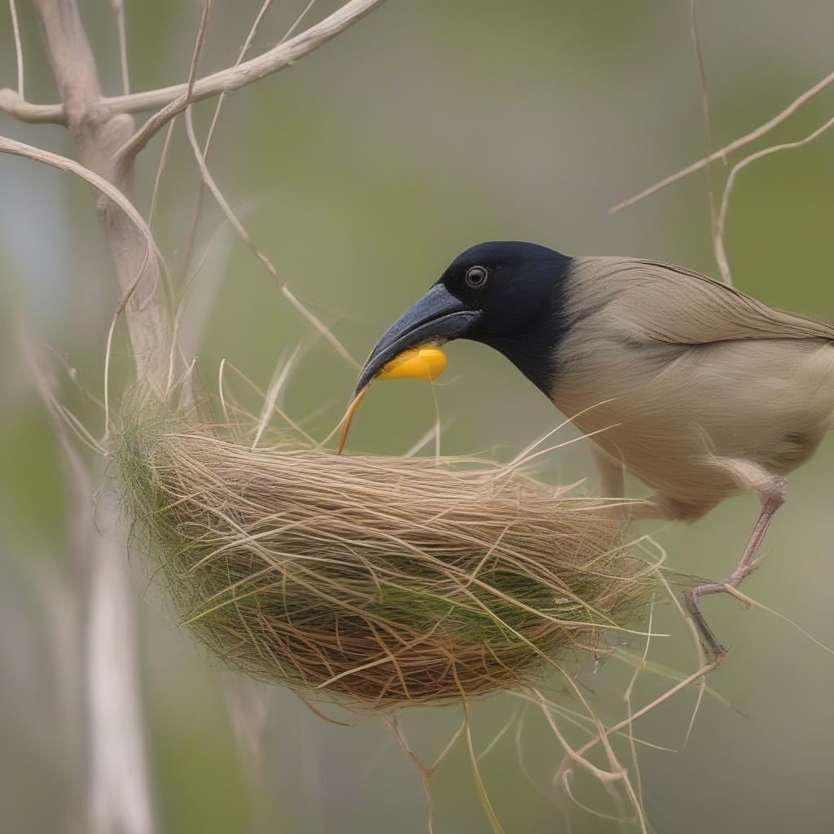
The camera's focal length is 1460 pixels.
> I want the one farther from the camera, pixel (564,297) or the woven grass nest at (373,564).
It would be pixel (564,297).
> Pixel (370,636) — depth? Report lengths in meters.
0.310 m, roughly.
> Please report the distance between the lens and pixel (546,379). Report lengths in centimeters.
35.7 cm.
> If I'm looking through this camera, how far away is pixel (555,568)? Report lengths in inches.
12.5 in from the camera.
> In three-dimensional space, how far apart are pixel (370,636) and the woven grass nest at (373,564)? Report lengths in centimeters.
That's roughly 1.9 cm.
